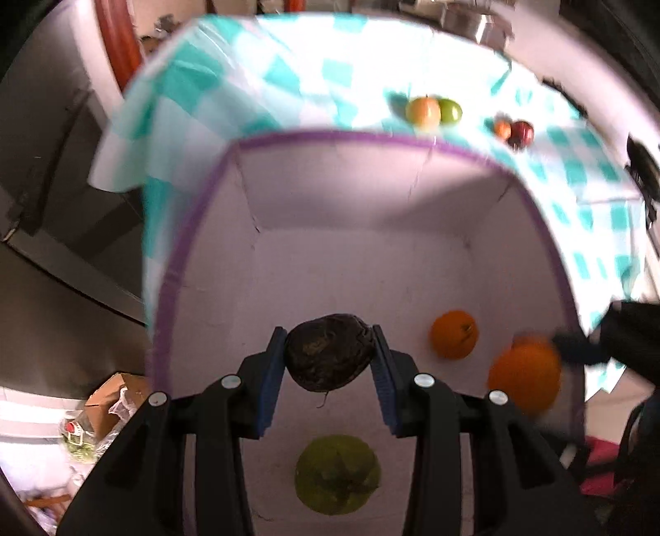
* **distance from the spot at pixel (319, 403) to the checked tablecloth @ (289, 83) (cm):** 32.5
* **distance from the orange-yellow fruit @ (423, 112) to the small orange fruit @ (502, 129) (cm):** 23.3
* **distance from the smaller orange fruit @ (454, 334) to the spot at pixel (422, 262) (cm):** 8.6
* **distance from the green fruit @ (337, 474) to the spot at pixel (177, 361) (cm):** 11.7
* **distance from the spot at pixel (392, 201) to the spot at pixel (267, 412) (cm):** 19.9
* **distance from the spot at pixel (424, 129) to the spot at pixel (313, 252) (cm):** 31.1
